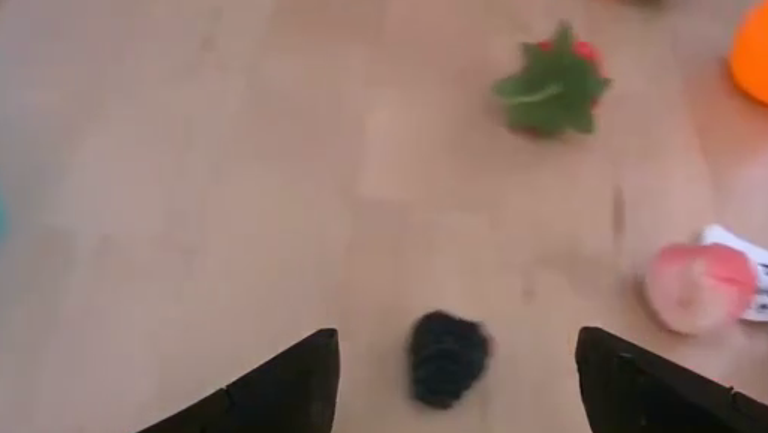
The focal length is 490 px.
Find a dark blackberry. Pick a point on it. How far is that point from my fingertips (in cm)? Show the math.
Where the fingertips would meet: pixel (447, 353), depth ≈ 11.0 cm
Dark blackberry: pixel (446, 355), depth ≈ 12.7 cm
Forward = object depth - fingertip depth = 12.7 - 11.0 = 1.7 cm
Right of the fingertips ≈ 0.1 cm
Down from the fingertips ≈ 0.4 cm
Total distance = sqrt(forward^2 + right^2 + down^2) = sqrt(1.7^2 + 0.1^2 + 0.4^2) = 1.7 cm
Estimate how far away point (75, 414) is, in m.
0.12
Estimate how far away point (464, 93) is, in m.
0.19
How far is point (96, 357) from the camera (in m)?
0.12
